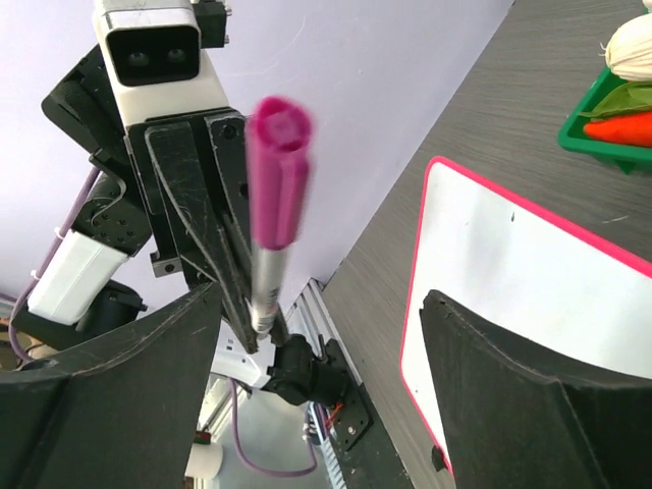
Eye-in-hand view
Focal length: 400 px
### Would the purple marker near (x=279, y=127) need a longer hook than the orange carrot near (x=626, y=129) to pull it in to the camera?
no

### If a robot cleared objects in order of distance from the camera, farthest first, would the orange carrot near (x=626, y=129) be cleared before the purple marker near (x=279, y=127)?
yes

